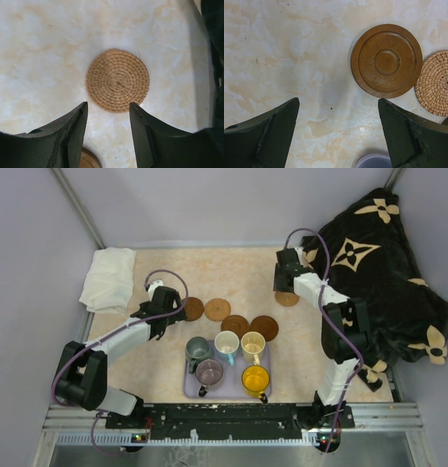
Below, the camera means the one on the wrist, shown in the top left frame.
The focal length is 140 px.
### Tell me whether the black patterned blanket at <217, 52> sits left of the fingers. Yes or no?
No

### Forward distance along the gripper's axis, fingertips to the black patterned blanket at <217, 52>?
Roughly 0.088 meters

